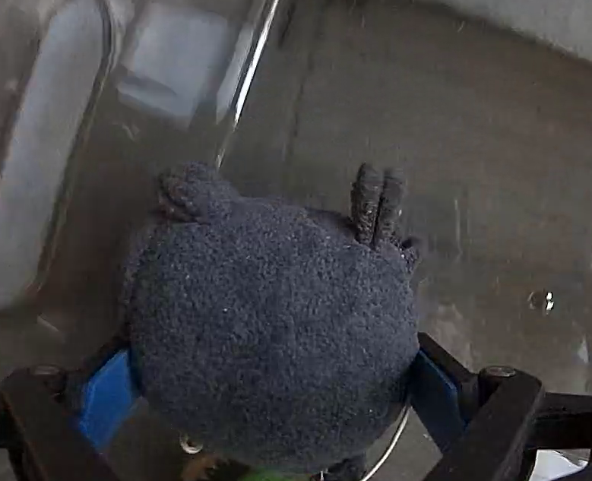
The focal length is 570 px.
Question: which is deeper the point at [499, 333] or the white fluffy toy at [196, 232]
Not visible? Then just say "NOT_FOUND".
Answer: NOT_FOUND

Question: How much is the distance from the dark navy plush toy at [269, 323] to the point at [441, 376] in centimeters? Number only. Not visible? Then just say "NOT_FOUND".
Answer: 3.5

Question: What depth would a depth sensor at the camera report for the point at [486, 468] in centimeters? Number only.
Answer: 6.7

